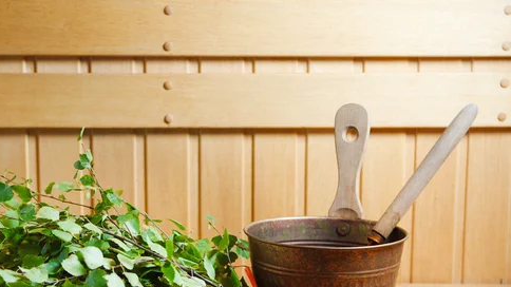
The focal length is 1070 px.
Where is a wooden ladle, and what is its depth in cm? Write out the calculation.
Pixel: (423, 174)
Edge pixels: (371, 244), (475, 104)
Size in the image = √((475 − 371)² + (244 − 104)²) = 174 px
Actual size ≈ 26.2 cm
Distance = focal length × actual size / size in the image = 1070 × 26.2 / 174 = 161.1 cm
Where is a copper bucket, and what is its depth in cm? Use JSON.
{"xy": [332, 256], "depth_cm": 153.1}
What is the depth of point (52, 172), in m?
1.924
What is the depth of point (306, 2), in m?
1.881
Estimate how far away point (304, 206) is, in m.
1.946
